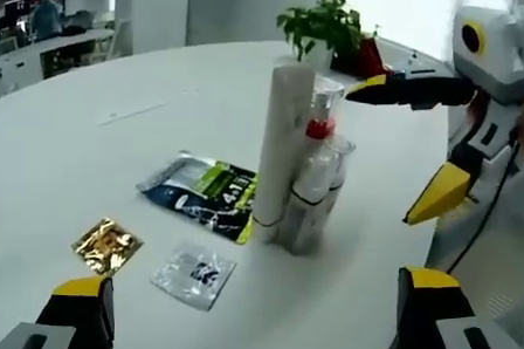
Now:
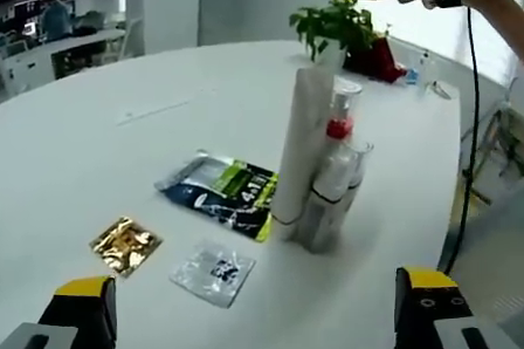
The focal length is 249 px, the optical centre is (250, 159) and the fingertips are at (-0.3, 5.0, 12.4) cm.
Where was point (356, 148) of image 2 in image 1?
[337, 148]
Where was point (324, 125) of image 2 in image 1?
[304, 126]
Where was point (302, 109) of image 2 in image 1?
[280, 109]
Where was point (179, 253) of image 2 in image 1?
[159, 255]
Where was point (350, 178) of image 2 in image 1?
[331, 179]
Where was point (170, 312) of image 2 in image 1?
[152, 314]
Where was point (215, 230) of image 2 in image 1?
[196, 231]
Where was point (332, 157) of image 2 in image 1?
[312, 158]
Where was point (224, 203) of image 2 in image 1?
[205, 205]
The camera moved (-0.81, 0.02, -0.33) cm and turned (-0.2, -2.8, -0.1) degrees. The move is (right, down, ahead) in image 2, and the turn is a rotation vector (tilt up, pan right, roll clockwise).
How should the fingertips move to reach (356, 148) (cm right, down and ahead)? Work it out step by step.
In image 1: (337, 148)
Lens distortion: small
With the camera's turn undone = (337, 148) rotated by (0.2, 2.8, 0.1) degrees = (351, 147)
Parallax in x = 351 - 356 = -5 px, too small to triangulate
Estimated depth ≈ 21.0 cm
Right of the camera ≈ 9.5 cm
Down from the camera ≈ -1.0 cm
From the fingertips = (right, down, depth) - fingertips = (9.5, -1.0, 21.0) - (-0.3, 5.0, 12.4) = (9.8, -6.0, 8.6) cm
Would the fingertips close on that exact spot? no
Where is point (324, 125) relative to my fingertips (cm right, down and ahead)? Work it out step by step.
In image 1: (304, 126)
Lens distortion: small
With the camera's turn undone = (304, 126) rotated by (0.2, 2.8, 0.1) degrees = (317, 125)
Parallax in x = 317 - 324 = -7 px, too small to triangulate
Estimated depth ≈ 20.6 cm
Right of the camera ≈ 6.3 cm
Down from the camera ≈ -2.9 cm
From the fingertips = (right, down, depth) - fingertips = (6.3, -2.9, 20.6) - (-0.3, 5.0, 12.4) = (6.6, -7.9, 8.2) cm
Would the fingertips close on that exact spot? no
